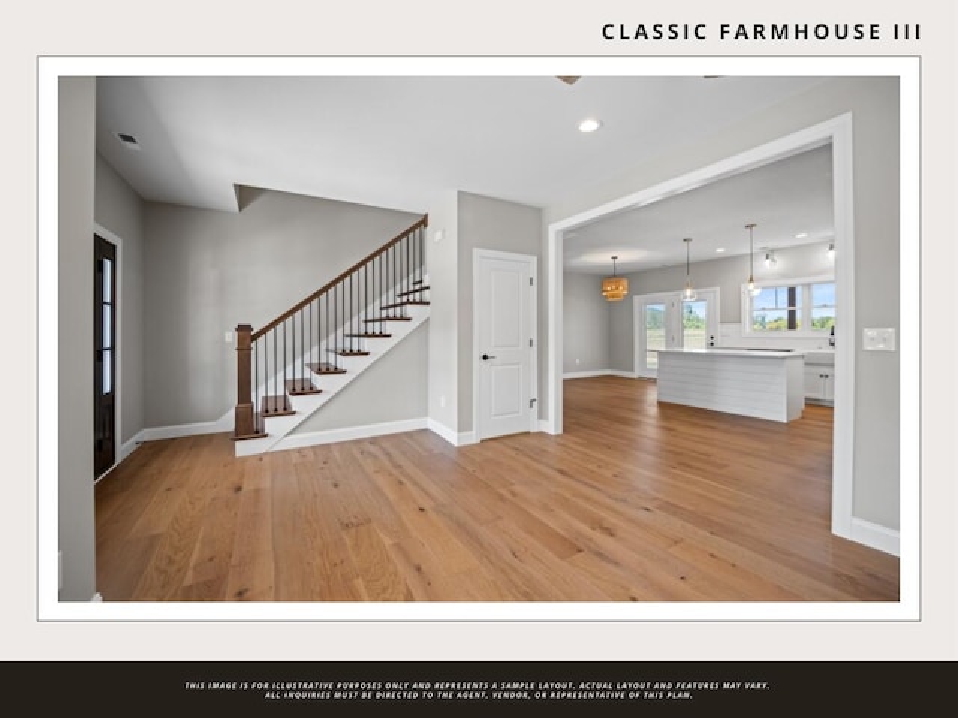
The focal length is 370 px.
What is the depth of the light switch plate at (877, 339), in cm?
176.0
